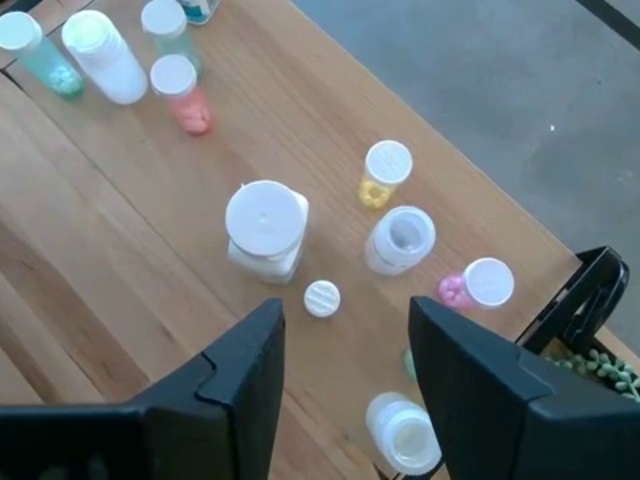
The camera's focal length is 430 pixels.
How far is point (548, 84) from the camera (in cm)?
145.9
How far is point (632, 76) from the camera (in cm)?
146.8
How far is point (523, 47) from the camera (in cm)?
148.8
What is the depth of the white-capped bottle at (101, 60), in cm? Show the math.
Actual span ≈ 3.1 cm
Edges: (86, 72), (124, 43)
Span in the image = √((124 - 86)² + (72 - 43)²) = 48 px
Distance from the camera = focal length · actual span / span in the image = 430 · 3.1 / 48 = 27.8 cm
